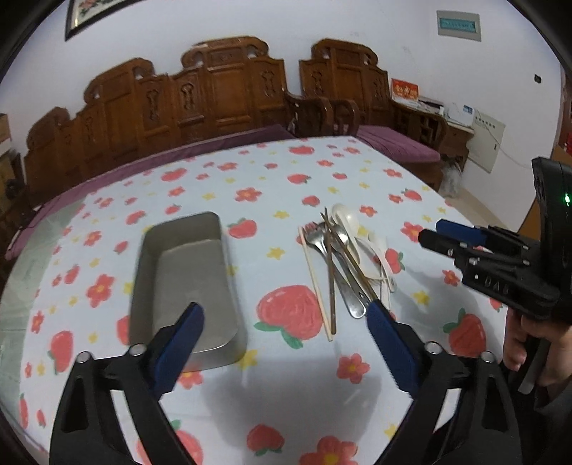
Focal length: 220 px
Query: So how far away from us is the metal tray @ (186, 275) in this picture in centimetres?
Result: 29.2 cm
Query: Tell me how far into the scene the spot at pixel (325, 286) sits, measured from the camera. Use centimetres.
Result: 28.1 cm
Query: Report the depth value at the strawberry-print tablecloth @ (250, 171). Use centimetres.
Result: 52.3 cm
